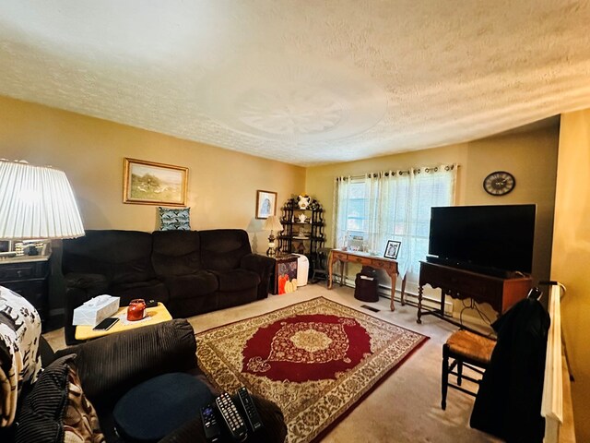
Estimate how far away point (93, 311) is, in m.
1.662
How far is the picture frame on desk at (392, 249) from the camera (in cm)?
382.6
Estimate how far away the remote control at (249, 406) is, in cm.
87.0
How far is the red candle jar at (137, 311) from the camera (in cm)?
175.6
